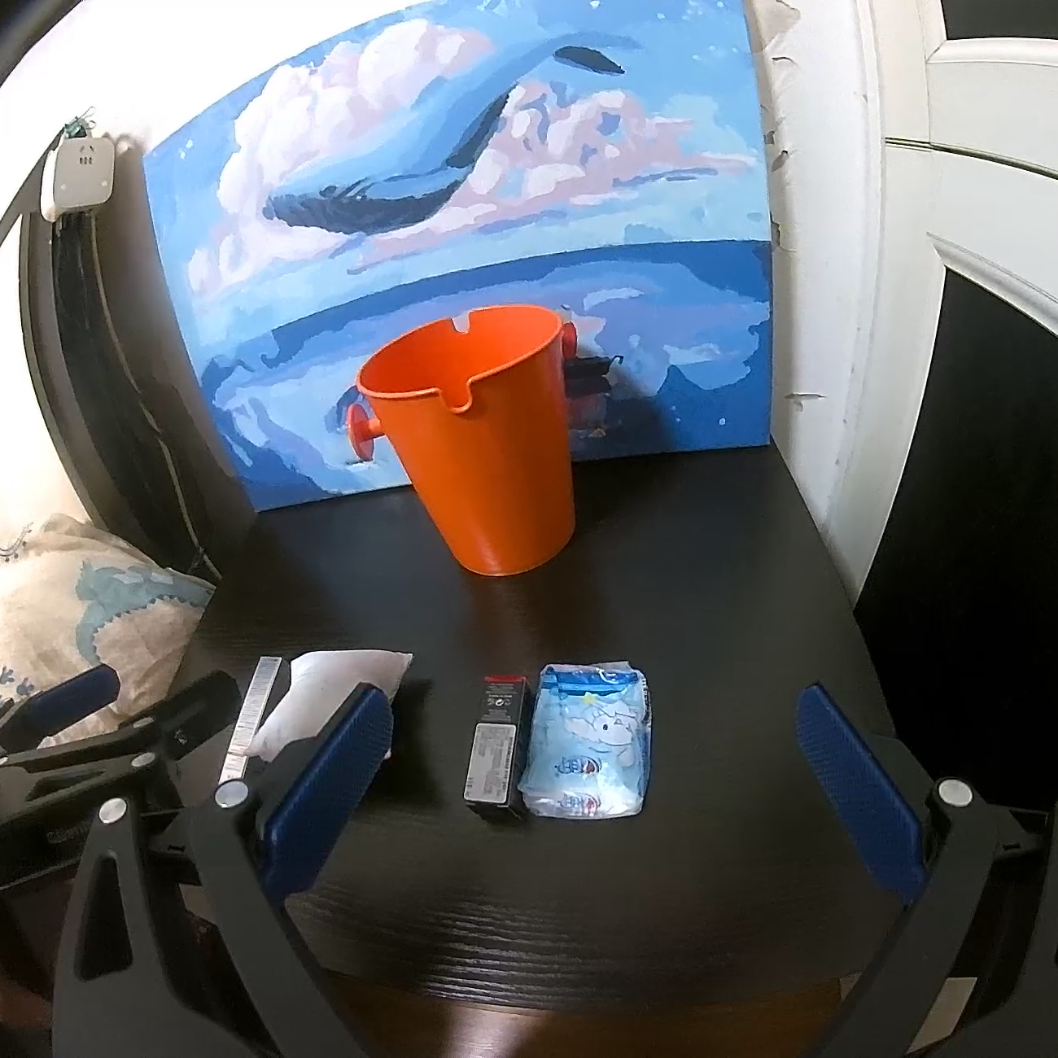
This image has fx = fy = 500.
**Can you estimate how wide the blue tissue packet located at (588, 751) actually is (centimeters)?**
About 5.7cm.

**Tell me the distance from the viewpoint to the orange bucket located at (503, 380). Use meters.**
About 0.223m.

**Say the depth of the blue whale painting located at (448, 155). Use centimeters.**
About 24.3cm.

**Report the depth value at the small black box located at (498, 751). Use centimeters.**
About 21.7cm.

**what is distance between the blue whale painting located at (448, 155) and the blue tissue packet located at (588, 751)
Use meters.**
About 0.366m.

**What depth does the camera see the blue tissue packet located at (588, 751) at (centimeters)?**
About 21.9cm.

